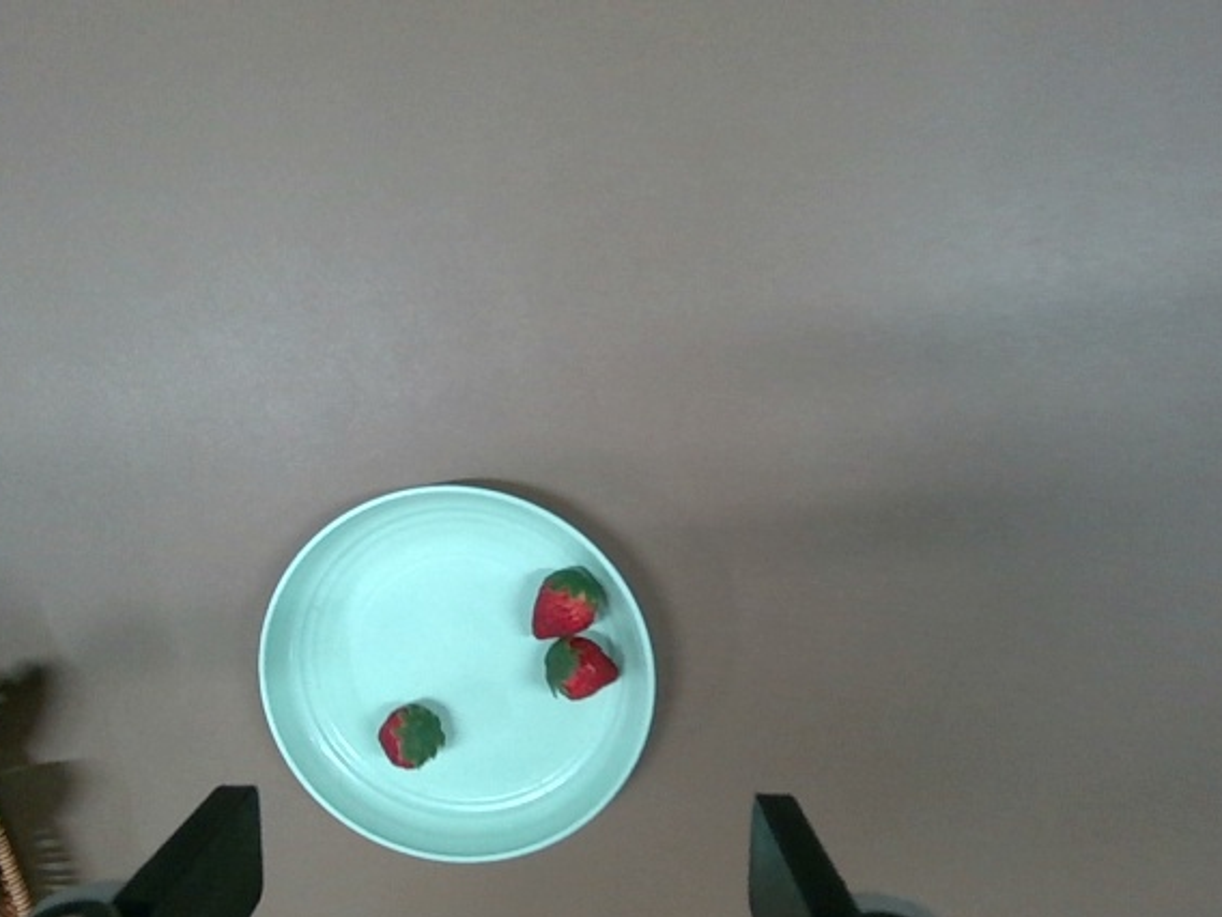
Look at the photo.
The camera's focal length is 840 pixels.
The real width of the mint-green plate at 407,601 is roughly 7.7 in.
